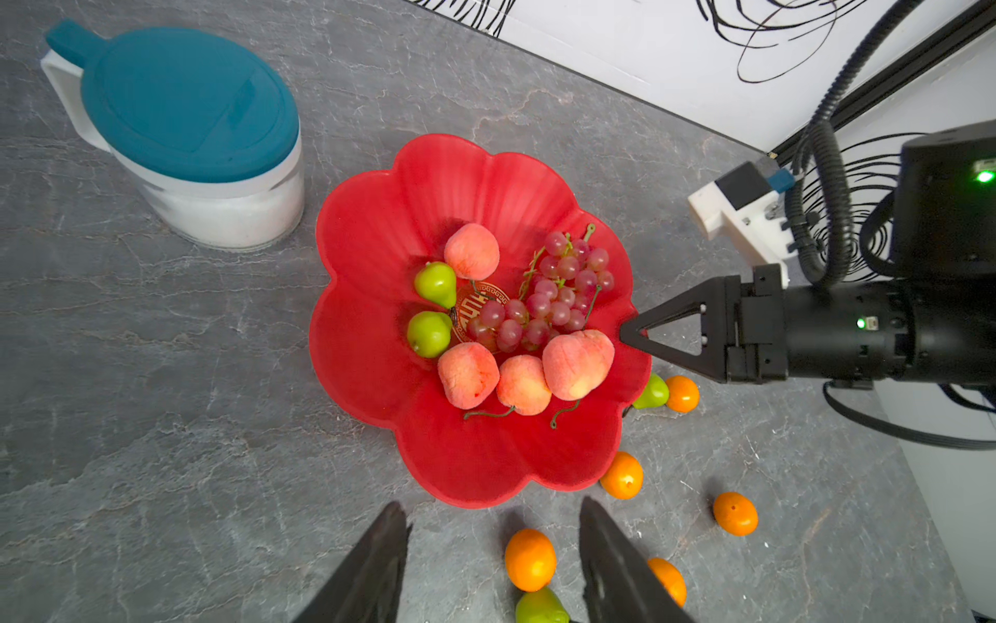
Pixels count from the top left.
- gripper aim correction toward the red scalloped fruit bowl near column 458, row 183: 1.0 inches left, 2.0 inches up.
- in-plane offset from the tool axis to the teal lid near column 188, row 123: 5.7 inches left, 3.5 inches up.
- fingers to the red scalloped fruit bowl near column 458, row 183 forward along the tool axis: 9.4 inches.
